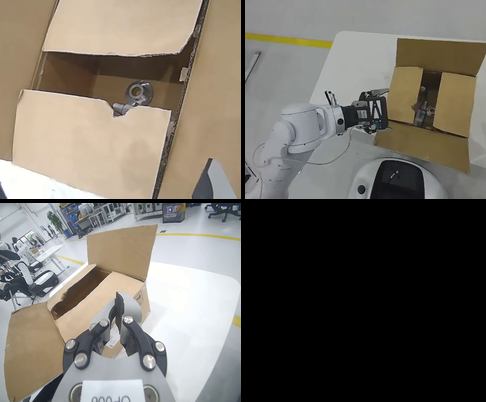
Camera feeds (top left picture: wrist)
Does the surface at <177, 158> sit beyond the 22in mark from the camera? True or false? False.
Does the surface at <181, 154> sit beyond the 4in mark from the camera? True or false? True.
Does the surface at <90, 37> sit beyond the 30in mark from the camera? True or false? False.
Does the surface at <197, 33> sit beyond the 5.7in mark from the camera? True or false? True.
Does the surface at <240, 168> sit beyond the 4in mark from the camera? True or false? True.
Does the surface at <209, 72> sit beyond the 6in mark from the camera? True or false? True.
